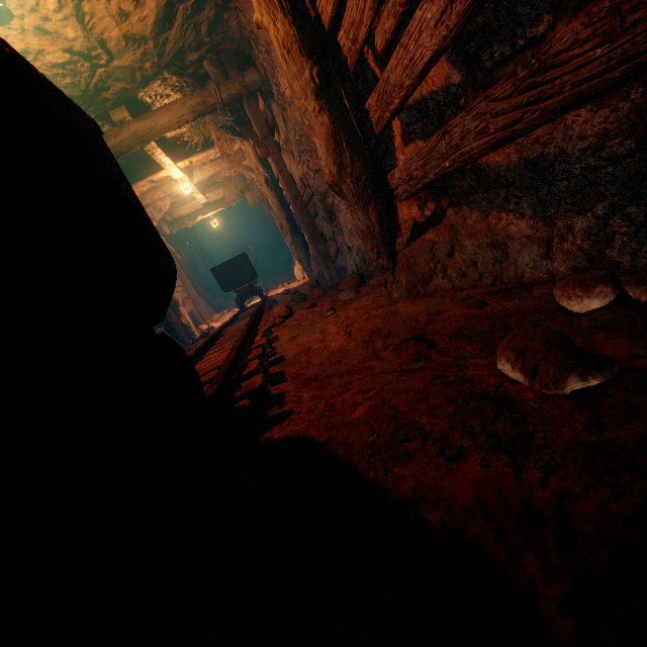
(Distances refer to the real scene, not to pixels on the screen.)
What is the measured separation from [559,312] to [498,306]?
395mm

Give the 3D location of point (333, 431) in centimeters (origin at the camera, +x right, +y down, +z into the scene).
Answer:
(4, 41, 123)

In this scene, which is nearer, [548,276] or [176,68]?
[548,276]

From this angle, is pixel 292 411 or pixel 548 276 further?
pixel 548 276

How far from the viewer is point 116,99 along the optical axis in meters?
5.31

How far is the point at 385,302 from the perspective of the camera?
292 cm

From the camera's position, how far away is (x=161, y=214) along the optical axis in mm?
11203

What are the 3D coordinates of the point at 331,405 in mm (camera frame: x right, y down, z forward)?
(35, 385, 1513)

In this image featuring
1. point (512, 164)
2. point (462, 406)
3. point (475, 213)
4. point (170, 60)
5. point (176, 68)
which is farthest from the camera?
point (176, 68)

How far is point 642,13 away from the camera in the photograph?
2.86 ft

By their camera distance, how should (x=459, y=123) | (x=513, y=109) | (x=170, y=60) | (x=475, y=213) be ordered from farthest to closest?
(x=170, y=60)
(x=475, y=213)
(x=459, y=123)
(x=513, y=109)

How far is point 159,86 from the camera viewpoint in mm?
5855

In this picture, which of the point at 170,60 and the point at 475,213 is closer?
the point at 475,213

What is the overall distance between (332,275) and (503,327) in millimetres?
5052

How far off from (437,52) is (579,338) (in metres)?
1.51

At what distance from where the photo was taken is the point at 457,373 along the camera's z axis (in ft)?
4.27

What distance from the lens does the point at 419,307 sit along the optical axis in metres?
2.42

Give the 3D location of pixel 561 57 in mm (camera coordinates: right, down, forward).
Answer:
(806, -902, 1096)

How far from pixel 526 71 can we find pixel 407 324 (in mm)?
1389

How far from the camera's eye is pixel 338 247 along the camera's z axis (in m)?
7.68

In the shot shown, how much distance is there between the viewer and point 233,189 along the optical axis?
1139 centimetres

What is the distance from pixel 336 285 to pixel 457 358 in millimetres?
4717

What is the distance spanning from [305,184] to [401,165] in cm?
449
